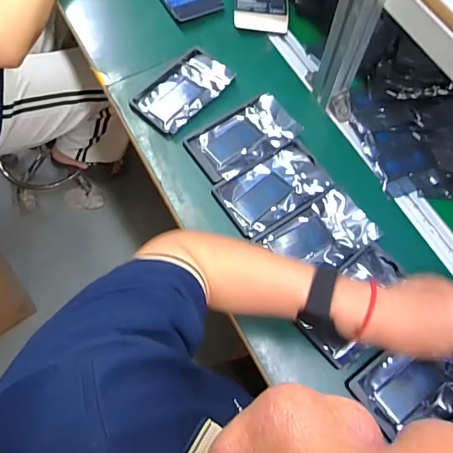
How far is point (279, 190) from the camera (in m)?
0.59
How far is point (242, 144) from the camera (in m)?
0.63
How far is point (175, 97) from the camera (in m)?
0.66
